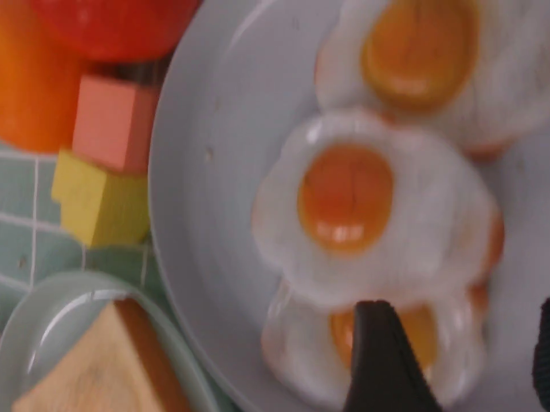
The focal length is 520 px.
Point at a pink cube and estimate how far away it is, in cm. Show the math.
Position in the image: (117, 103)
Edges: (107, 168), (121, 81)
Span in the image = √((121 − 107)² + (168 − 81)²) = 88 px
Physical span ≈ 3.8 cm
Distance = focal length × physical span ÷ span in the image = 520 × 3.8 ÷ 88 = 22.5 cm
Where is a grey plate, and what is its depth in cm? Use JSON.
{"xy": [237, 98], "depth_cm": 22.1}
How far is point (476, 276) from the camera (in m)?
0.164
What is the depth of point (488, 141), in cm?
16.4
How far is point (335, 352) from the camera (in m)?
0.196
